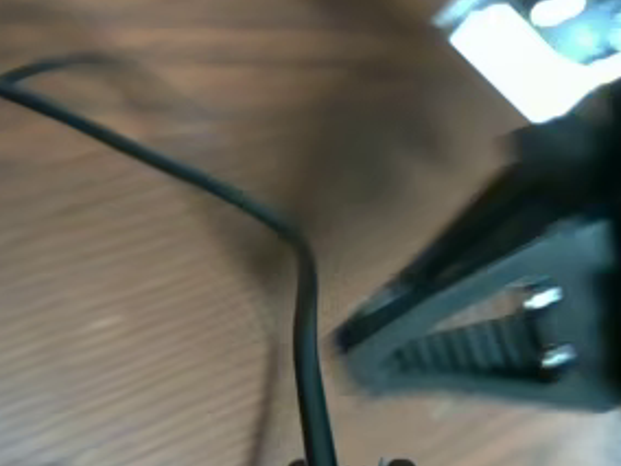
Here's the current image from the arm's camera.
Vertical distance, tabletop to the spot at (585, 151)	11.3 centimetres
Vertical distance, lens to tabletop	22.7 centimetres
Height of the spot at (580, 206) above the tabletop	12.2 centimetres
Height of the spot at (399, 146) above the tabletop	0.0 centimetres
